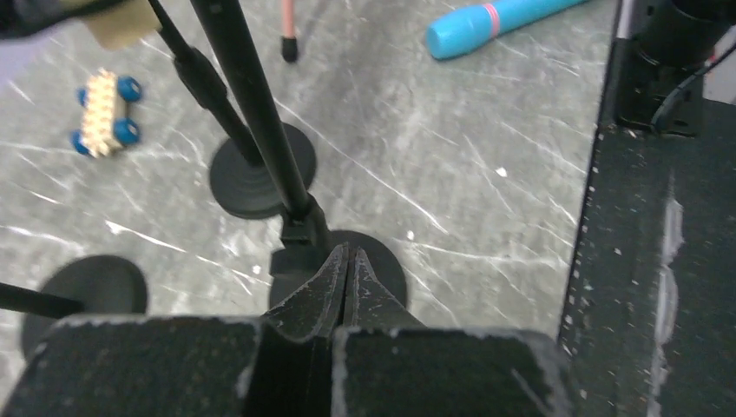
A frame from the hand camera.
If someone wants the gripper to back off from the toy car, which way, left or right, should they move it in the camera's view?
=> right
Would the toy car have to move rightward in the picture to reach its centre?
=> yes
